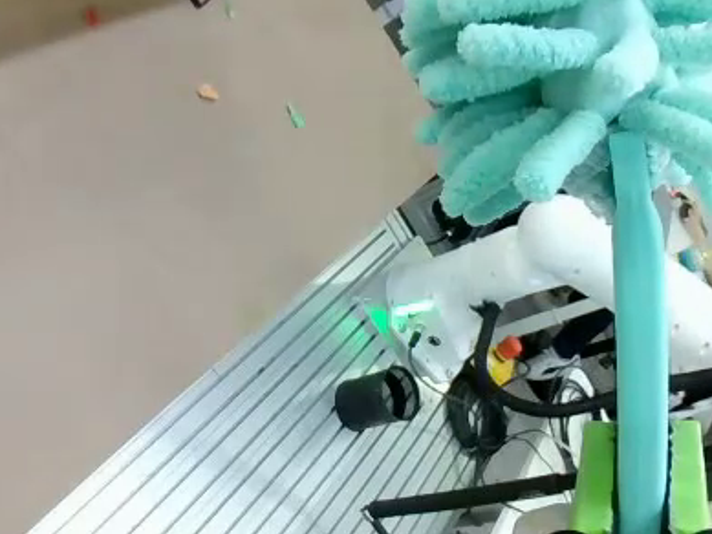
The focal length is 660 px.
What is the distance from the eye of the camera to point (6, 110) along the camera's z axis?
25.38 inches

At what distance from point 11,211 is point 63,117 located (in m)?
0.15

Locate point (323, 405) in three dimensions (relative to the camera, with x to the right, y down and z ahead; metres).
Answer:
(-0.052, 0.216, 1.019)

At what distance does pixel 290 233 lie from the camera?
2.968 feet

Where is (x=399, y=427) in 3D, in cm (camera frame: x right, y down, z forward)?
(8.1, 29.3, 118.4)

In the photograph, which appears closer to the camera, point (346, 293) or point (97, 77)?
point (97, 77)

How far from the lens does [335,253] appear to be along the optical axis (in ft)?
3.11

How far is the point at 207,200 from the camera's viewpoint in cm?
81.8

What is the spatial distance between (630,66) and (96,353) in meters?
0.64

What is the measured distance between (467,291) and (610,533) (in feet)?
3.48

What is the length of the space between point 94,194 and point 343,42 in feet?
1.79

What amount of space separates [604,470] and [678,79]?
0.08m

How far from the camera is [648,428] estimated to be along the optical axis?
0.361 feet

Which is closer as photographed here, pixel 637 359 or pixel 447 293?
pixel 637 359

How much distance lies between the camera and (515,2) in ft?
0.39

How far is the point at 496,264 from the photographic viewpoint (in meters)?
1.10

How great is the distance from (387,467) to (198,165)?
0.61m

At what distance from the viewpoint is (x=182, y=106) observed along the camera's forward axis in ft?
2.74

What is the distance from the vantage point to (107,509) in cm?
69.2

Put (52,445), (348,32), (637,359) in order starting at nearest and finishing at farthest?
(637,359) < (52,445) < (348,32)

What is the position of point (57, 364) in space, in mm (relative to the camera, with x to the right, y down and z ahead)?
(-293, 93, 599)

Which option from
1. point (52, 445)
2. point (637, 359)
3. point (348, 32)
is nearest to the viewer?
point (637, 359)

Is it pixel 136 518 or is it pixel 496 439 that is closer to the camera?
pixel 136 518
